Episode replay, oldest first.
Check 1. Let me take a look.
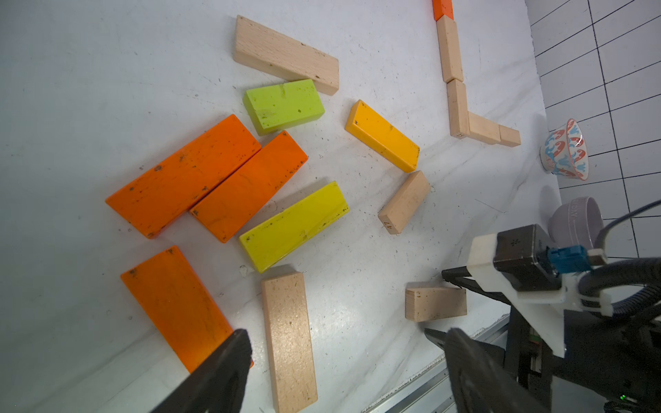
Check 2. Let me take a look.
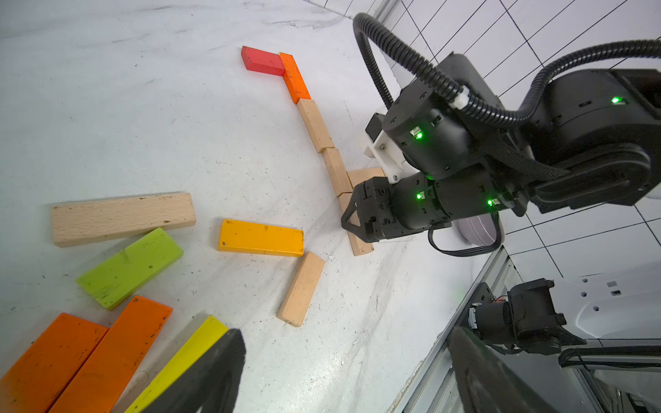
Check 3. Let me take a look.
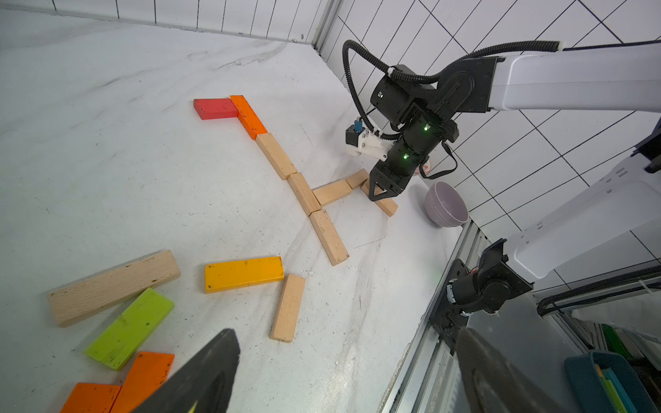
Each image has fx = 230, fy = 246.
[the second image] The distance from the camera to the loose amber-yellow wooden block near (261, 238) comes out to 25 centimetres.
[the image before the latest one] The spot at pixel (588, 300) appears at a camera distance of 29 centimetres.
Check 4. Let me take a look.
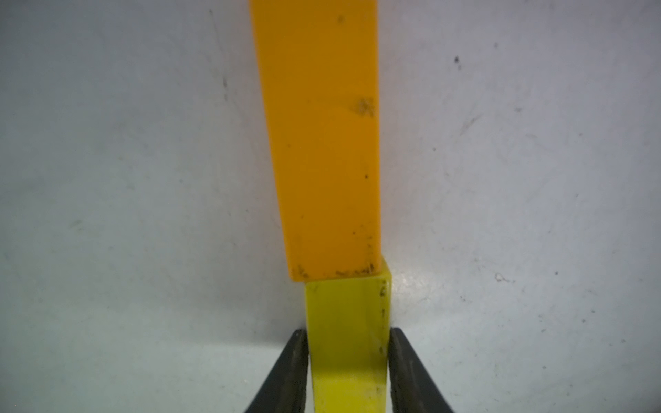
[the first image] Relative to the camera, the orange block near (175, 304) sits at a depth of 14 centimetres.
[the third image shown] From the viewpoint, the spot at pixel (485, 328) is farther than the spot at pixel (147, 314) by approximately 26 centimetres.
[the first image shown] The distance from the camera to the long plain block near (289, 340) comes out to 17 centimetres.
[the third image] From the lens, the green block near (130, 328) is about 21 centimetres away.
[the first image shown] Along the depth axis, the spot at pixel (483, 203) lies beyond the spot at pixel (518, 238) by 19 centimetres.
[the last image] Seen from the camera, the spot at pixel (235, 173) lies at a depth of 7 centimetres.
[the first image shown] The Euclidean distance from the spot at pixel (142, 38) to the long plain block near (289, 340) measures 22 centimetres.
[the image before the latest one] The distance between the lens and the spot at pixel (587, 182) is 52 centimetres.
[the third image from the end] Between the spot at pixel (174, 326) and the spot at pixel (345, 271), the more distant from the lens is the spot at pixel (345, 271).
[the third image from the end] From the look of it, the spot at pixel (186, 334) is 20 centimetres from the camera.
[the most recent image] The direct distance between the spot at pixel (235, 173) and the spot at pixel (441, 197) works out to 7 centimetres.
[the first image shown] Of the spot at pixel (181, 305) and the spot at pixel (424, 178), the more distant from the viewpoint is the spot at pixel (424, 178).
